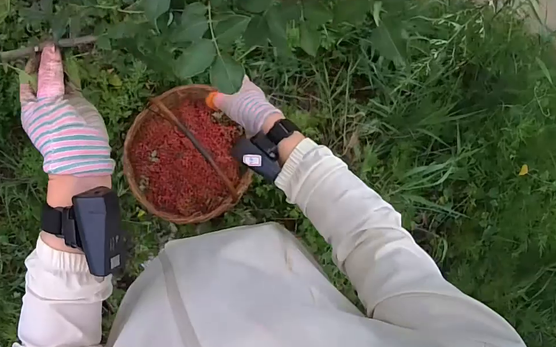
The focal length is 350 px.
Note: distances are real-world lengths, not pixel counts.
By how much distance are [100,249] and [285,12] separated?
228 millimetres

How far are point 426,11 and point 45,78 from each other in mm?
1244

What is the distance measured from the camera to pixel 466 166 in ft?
3.636

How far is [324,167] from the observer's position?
44.0 cm

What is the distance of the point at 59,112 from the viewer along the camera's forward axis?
0.243 meters

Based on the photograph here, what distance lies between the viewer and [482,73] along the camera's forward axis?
3.781 feet

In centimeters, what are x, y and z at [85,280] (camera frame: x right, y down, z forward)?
(-16.5, 10.2, 27.0)

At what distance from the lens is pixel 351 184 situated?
42.1 centimetres

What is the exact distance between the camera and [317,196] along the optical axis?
0.434m

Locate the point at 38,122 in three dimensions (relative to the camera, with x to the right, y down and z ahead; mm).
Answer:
(-199, -39, 243)

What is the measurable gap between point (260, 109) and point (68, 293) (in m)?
0.345

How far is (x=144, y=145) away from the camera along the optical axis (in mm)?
1114

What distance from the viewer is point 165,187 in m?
1.116

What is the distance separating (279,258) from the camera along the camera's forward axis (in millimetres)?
418

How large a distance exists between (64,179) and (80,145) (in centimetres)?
3.3

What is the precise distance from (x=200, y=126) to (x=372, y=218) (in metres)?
0.853

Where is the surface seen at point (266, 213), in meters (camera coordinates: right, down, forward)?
(-0.040, 0.145, 1.268)
